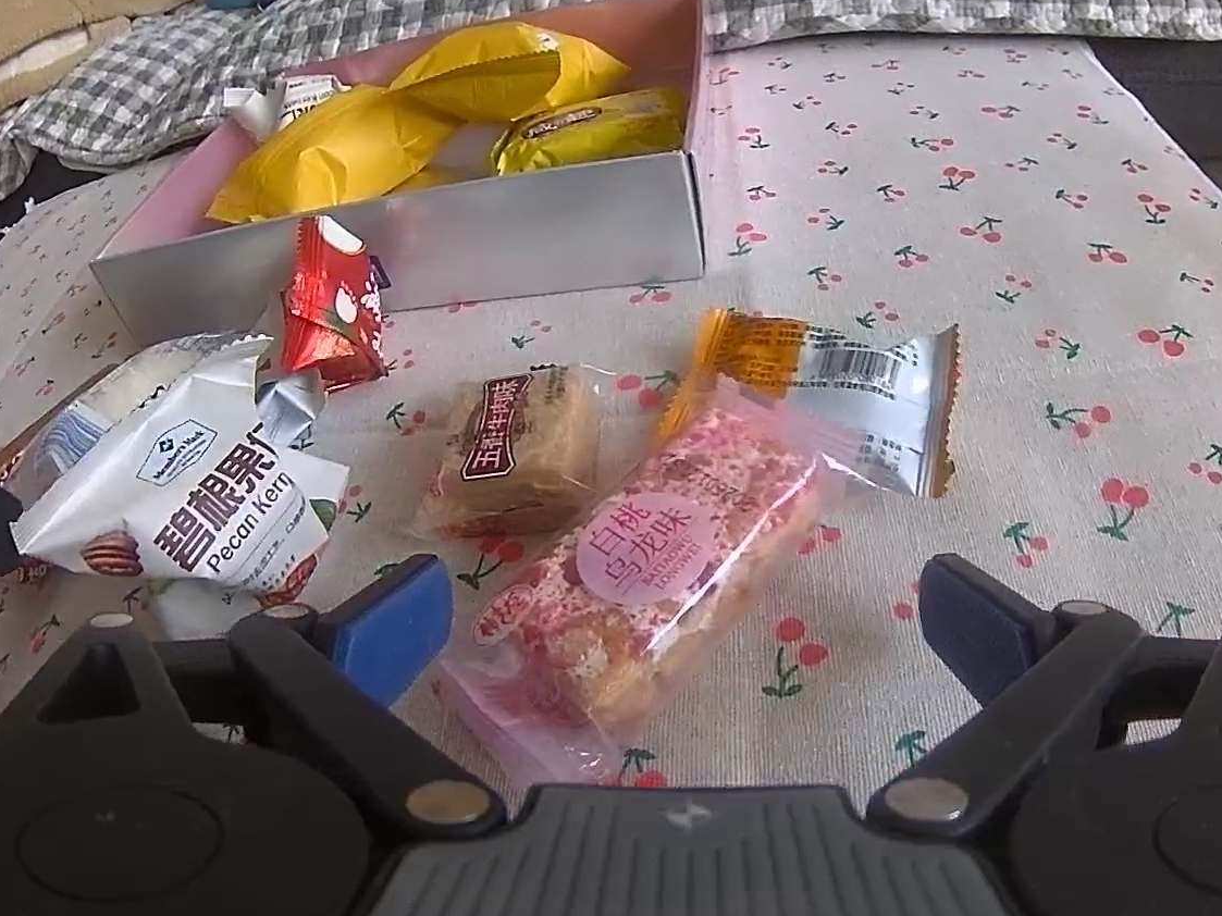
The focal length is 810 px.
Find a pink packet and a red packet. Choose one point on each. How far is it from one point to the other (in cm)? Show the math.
Pink packet: at (580, 652), depth ≈ 13.9 cm
Red packet: at (332, 332), depth ≈ 22.1 cm
Offset across the image ≈ 10.4 cm
Depth offset = 22.1 - 13.9 = 8.2 cm
Distance = √(offset across the image² + depth offset²) = √(10.4² + 8.2²) = 13.2 cm
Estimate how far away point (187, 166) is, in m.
0.33
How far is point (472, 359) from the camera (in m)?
0.25
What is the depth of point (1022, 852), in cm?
4.8
